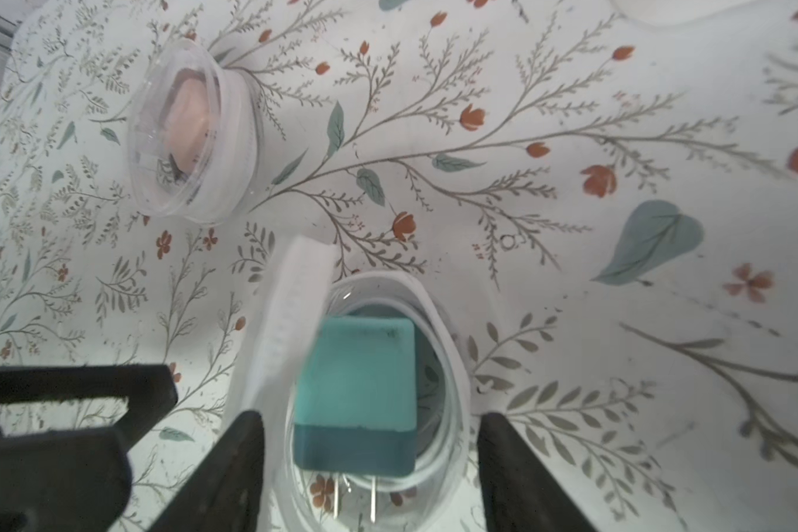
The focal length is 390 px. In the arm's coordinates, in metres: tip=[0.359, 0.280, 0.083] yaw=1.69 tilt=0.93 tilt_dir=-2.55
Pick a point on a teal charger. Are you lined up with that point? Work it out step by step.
Teal charger: at (358, 400)
Going straight down, the gripper lands at: (461, 410)
Error right in the picture: about -0.025 m
Error up in the picture: about 0.005 m
Picture right, in the arm's axes = (cos(yaw), sin(yaw)) = (cos(1.69), sin(1.69)) = (-0.119, 0.993)
Picture up, in the arm's axes = (-sin(yaw), cos(yaw)) = (-0.993, -0.119)
Move = error right * picture right + error up * picture up = -0.025 * (-0.119, 0.993) + 0.005 * (-0.993, -0.119) = (-0.002, -0.025) m
Target = tip + move = (0.359, 0.280) + (-0.002, -0.025) = (0.357, 0.255) m
Distance to move = sqrt((-0.002)^2 + (-0.025)^2) = 0.025 m
Lined up (within 0.02 m)? 0.025 >= 0.02, so no
